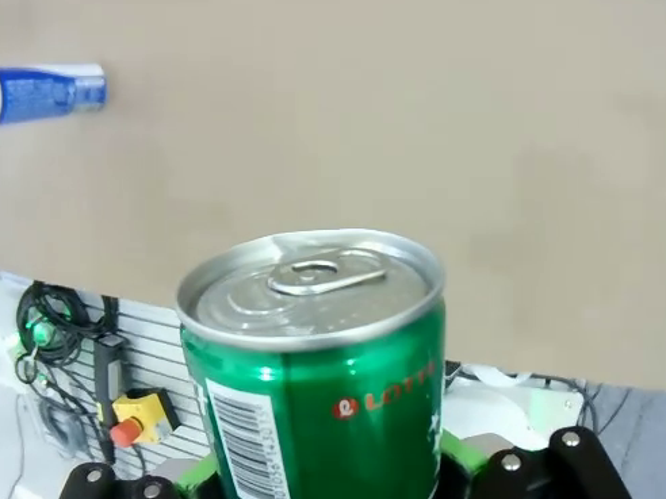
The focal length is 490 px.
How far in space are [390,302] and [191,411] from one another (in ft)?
2.347

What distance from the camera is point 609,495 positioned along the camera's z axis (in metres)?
0.080

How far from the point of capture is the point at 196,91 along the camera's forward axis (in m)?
0.408

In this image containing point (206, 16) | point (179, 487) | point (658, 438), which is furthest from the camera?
point (658, 438)

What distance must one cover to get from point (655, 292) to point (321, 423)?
1.161 feet

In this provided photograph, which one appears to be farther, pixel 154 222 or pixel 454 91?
pixel 154 222

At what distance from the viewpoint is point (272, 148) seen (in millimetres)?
400

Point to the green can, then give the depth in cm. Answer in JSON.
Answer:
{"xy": [321, 387], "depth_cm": 7.5}

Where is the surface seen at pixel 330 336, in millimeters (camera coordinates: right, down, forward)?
(0, 13, 74)

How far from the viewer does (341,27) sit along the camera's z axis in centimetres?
35.1

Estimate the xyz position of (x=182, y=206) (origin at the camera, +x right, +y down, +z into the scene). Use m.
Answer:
(-0.143, -0.042, 0.448)

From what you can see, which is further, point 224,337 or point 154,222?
point 154,222

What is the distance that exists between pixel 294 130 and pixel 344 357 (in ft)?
1.103

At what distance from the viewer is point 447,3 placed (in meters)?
0.320

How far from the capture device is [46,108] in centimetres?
37.3

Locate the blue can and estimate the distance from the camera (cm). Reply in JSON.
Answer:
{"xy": [42, 92], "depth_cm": 36.1}

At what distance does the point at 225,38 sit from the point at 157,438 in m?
0.584

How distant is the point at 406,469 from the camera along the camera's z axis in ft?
0.278

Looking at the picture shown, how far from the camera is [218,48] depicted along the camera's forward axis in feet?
1.278
